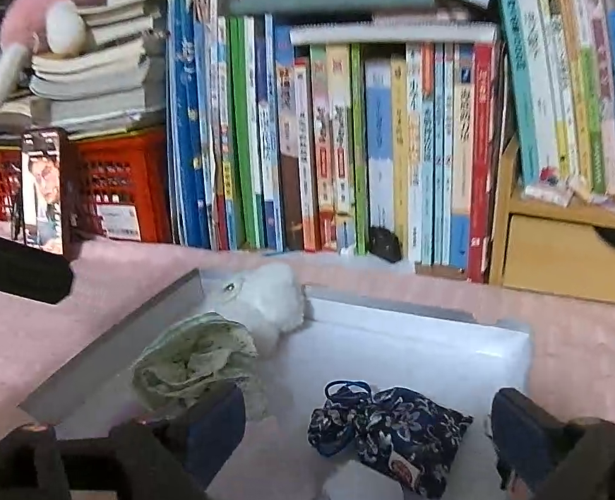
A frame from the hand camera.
Q: How far does the camera sit from the spot at pixel (418, 201)? Answer in a sentence.
A: The z-distance from the camera to the spot at pixel (418, 201) is 0.531 metres.
Q: How far does the camera sit from the spot at pixel (114, 373)? Answer in a sentence.
A: The z-distance from the camera to the spot at pixel (114, 373) is 0.381 metres.
Q: How far does the camera sit from the spot at pixel (255, 61)? Answer in a sentence.
A: The z-distance from the camera to the spot at pixel (255, 61) is 0.523 metres.
Q: How far does the camera sit from the spot at pixel (186, 340)? Answer in a sentence.
A: The z-distance from the camera to the spot at pixel (186, 340) is 0.315 metres.
Q: How far does the camera sit from the spot at pixel (519, 310)? Answer in a sentence.
A: The z-distance from the camera to the spot at pixel (519, 310) is 0.436 metres.
